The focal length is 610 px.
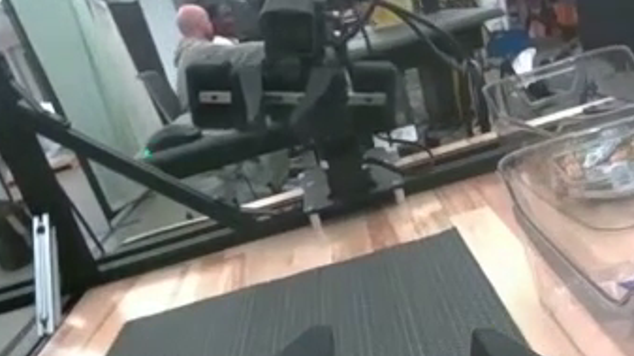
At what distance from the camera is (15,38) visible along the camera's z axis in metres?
3.205

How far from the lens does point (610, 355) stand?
35.8 cm

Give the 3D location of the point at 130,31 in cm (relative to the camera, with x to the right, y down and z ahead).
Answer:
(-118.2, -92.4, 409.3)

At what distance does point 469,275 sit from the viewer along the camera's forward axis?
1.675 feet

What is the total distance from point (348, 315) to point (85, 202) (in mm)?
465

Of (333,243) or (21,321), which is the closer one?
(333,243)

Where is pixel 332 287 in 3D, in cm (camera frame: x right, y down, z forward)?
(1.5, 10.4, 57.3)

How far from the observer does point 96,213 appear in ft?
2.718

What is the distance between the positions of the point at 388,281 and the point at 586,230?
18.0cm

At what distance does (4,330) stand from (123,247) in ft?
0.595

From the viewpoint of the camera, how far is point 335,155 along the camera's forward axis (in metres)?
0.754

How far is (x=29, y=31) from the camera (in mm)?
3244

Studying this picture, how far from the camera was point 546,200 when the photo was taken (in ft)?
1.993

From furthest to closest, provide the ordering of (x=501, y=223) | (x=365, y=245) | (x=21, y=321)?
(x=21, y=321)
(x=365, y=245)
(x=501, y=223)

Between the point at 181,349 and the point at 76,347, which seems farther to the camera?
the point at 76,347

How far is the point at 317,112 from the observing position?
545mm

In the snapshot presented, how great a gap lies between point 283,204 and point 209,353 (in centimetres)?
33.9

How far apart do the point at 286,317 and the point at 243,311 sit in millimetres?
60

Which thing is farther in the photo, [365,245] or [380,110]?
[365,245]

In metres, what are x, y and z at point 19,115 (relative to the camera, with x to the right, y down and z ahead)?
(-0.341, -0.069, 0.731)

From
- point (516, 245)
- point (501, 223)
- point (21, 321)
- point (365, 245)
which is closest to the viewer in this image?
point (516, 245)

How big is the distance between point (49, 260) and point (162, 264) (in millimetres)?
132

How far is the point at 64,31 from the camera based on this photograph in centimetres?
347.9
